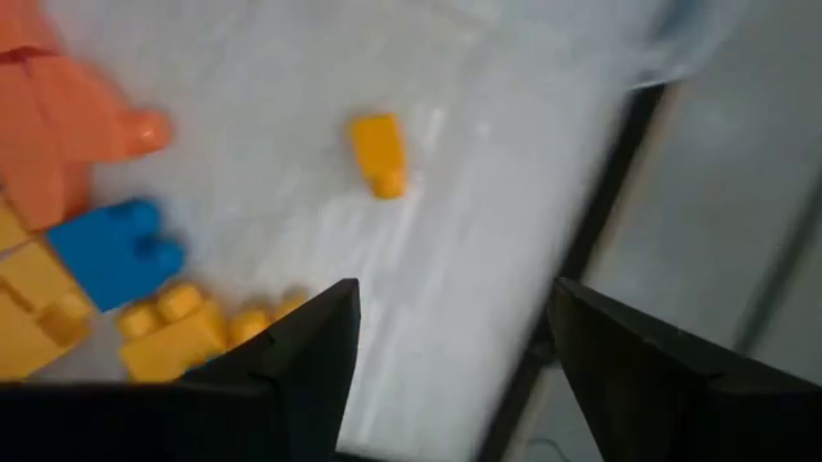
After swapping the positions of the blue block at pixel column 121, row 261 and the yellow block at pixel column 375, row 134 in an editor, which side of the blue block at pixel column 121, row 261 is the yellow block at pixel column 375, row 134 on, left or right?
Options: right | left
left
Splitting the image down the middle, would the right piece hold more or less of the blue block at pixel column 121, row 261 than the left piece?
Options: less | more
less
